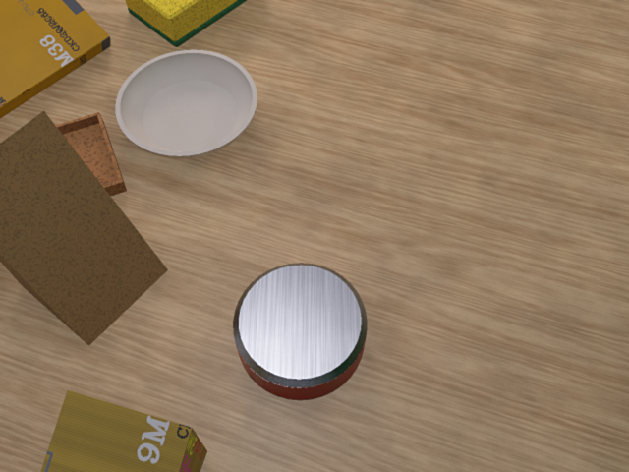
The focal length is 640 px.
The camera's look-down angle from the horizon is 59 deg.
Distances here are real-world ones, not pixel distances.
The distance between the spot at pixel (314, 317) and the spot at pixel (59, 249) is 6.6 inches.
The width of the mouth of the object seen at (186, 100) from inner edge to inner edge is 4.2 inches.
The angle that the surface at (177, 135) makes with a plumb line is 90 deg.
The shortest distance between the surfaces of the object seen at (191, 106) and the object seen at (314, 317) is 4.7 inches.
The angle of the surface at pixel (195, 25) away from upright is 2 deg.
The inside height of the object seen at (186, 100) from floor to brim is 0.7 inches.
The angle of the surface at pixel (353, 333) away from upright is 89 deg.
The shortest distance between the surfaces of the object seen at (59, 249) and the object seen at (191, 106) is 2.3 inches.
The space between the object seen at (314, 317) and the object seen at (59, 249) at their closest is 2.7 inches.
